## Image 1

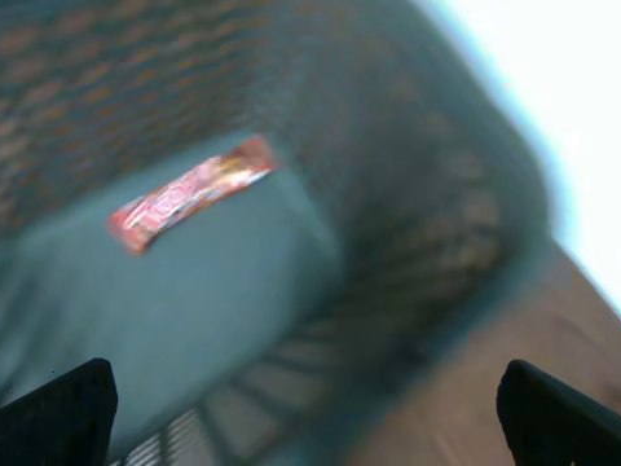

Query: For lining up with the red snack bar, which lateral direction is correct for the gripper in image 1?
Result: left
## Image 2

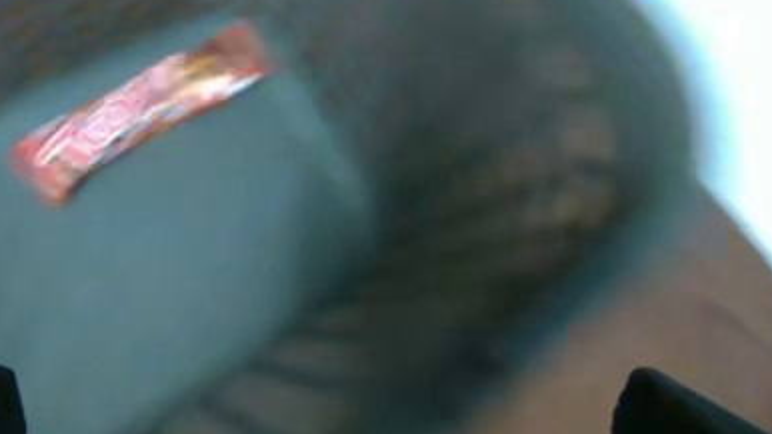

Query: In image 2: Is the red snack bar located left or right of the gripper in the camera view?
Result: left
